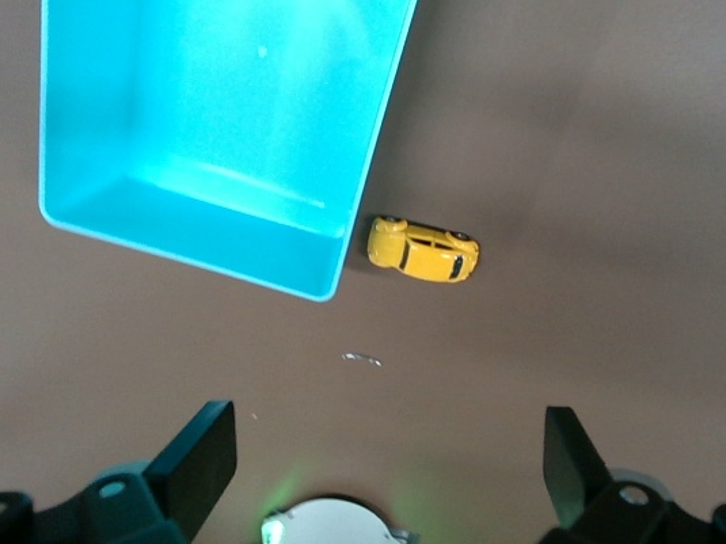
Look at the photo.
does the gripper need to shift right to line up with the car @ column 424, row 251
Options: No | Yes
Yes
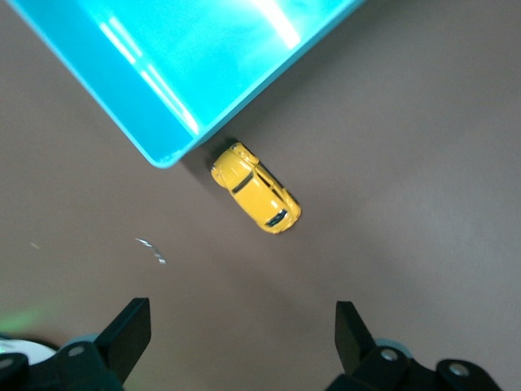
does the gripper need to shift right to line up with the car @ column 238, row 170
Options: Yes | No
No
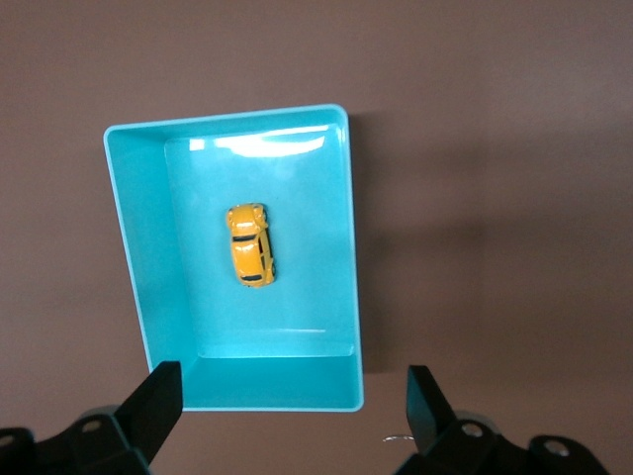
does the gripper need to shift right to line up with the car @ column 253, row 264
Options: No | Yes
No
